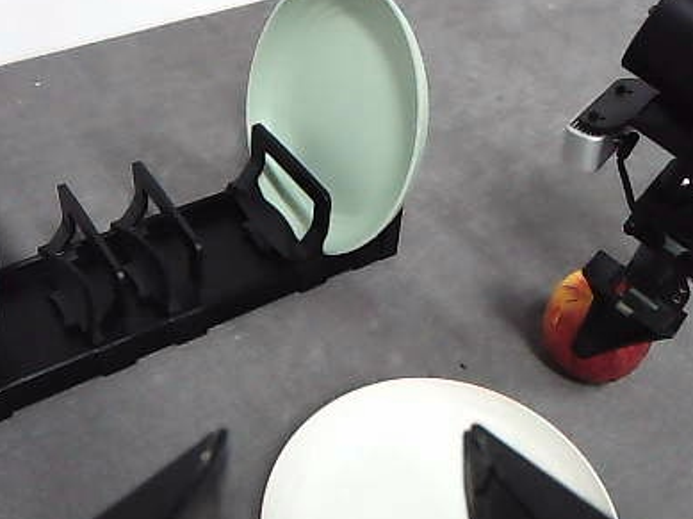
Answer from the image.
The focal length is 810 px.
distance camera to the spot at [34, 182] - 0.68 metres
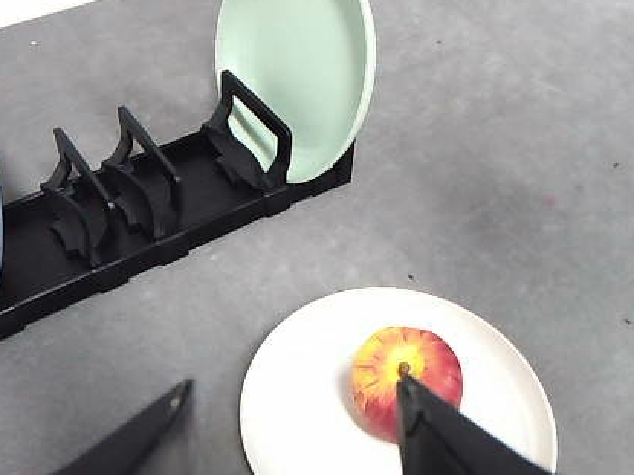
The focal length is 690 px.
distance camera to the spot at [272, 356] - 0.47 metres
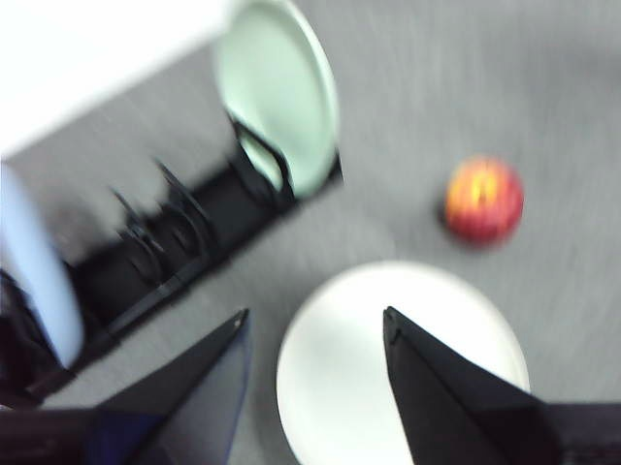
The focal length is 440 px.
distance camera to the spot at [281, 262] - 0.48 metres
